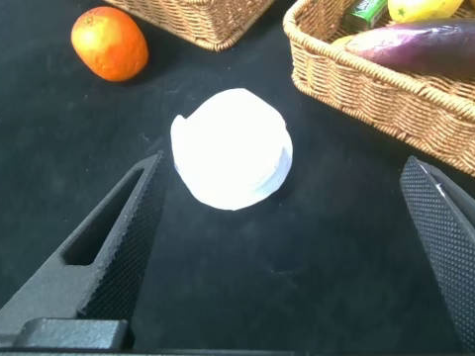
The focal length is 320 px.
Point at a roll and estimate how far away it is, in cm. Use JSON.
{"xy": [232, 148], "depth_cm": 26.9}
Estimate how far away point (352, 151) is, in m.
0.282
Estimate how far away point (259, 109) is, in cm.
27.8
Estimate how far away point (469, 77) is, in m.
0.268
